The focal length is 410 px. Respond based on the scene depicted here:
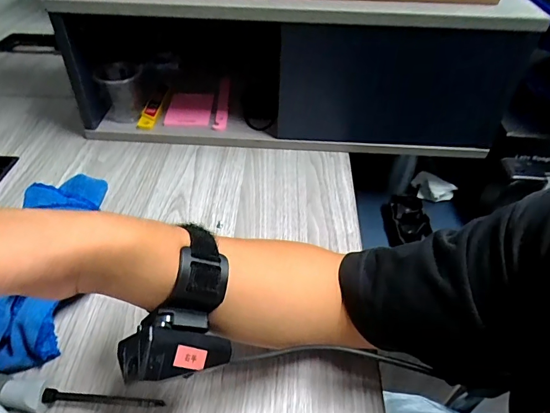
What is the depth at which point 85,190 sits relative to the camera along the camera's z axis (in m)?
0.43

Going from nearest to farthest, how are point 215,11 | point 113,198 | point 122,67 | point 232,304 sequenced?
1. point 232,304
2. point 215,11
3. point 113,198
4. point 122,67

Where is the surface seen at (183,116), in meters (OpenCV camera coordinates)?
(-0.144, -0.141, 0.632)

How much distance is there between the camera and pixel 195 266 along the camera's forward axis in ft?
0.84

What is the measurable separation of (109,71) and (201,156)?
186 mm

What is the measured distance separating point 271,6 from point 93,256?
15.12 inches

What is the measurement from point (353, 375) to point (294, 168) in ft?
0.98

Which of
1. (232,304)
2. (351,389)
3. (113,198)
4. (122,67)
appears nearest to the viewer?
(232,304)

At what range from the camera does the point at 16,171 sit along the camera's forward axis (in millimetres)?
552

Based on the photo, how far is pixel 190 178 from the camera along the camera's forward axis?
557 mm

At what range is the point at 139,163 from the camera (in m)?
0.58

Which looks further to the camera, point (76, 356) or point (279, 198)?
point (279, 198)

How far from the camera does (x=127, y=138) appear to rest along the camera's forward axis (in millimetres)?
611

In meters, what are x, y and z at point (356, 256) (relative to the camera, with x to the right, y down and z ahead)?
(0.070, 0.042, 0.348)

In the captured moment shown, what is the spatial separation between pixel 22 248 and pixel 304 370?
26.0 cm

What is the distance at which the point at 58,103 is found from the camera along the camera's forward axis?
2.302ft

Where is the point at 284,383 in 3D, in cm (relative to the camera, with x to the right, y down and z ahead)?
(0.9, 15.4, 35.6)

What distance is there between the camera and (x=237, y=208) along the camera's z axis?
517mm

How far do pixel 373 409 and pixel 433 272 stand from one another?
144mm

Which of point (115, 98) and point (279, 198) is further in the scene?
point (115, 98)

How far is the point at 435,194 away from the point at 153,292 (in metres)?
0.55

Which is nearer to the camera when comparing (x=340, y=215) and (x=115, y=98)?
(x=340, y=215)

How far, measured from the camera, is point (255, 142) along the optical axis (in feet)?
1.98
